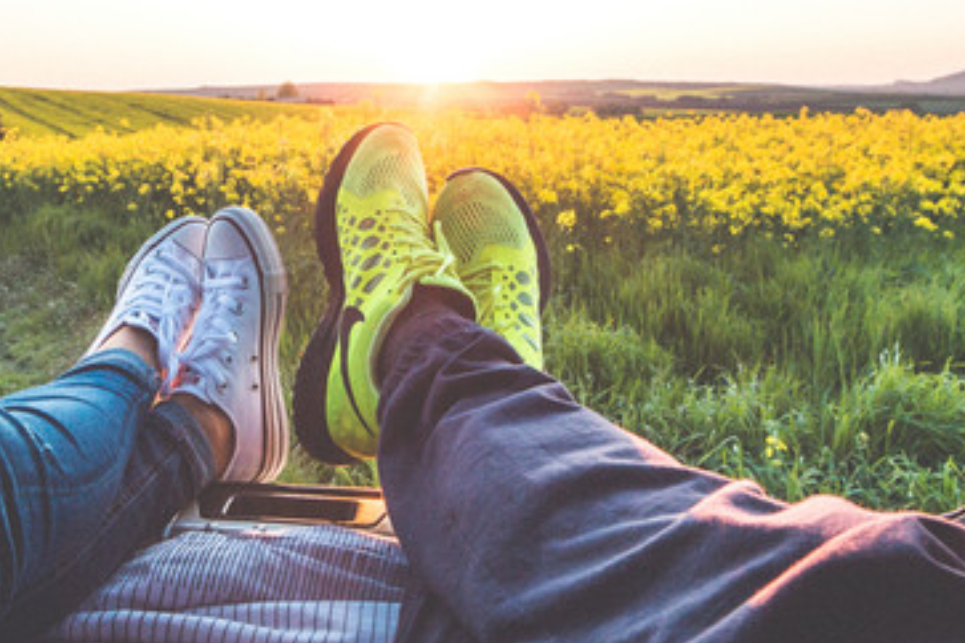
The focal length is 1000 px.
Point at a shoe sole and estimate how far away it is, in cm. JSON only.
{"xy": [330, 317], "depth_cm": 85.8}
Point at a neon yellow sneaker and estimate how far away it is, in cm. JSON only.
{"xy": [365, 285], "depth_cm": 82.2}
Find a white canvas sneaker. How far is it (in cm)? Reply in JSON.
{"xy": [240, 344], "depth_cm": 83.5}
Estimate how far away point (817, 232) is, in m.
1.171
